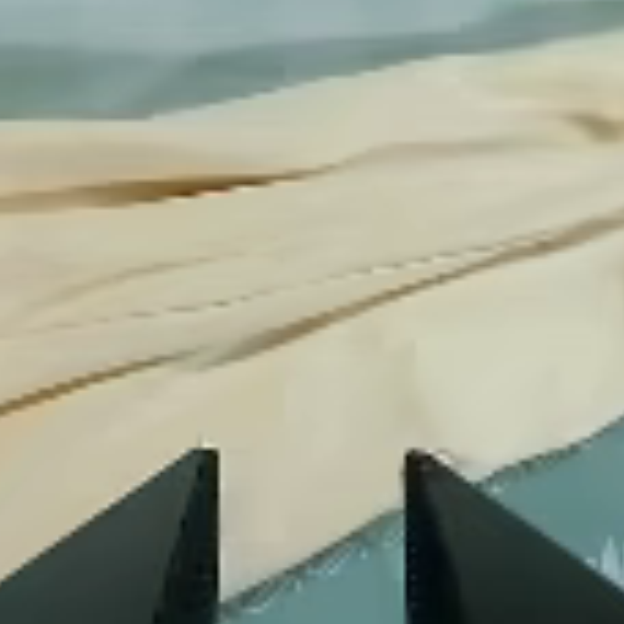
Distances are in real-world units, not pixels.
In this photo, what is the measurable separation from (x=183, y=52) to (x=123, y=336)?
0.087 metres

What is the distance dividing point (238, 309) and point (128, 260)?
4.4 cm

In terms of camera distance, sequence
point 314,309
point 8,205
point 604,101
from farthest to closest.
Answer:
point 604,101 > point 314,309 > point 8,205

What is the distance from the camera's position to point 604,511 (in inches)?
22.92

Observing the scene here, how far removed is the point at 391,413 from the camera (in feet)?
1.518

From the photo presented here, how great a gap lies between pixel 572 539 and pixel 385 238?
19.0cm

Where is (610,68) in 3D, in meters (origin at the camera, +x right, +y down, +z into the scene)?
(0.124, -0.102, 0.544)

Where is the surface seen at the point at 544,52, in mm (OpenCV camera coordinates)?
(92, -103, 518)

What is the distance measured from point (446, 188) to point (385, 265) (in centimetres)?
4.3

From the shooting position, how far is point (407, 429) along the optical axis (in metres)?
0.468

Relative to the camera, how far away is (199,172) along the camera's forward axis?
1.269ft

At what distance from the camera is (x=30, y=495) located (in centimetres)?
35.2

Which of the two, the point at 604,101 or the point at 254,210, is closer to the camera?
the point at 254,210

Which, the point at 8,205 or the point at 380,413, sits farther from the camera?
the point at 380,413

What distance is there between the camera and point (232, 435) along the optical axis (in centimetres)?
40.5

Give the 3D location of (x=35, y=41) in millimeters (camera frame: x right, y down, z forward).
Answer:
(-73, -72, 350)

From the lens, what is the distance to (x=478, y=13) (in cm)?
49.5

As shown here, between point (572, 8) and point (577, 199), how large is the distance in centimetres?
8.3

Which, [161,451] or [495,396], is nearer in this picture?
[161,451]

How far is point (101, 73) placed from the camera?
0.366 meters

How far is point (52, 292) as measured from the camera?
13.68 inches

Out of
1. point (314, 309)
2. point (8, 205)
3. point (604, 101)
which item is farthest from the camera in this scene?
point (604, 101)

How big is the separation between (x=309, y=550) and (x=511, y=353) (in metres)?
0.124
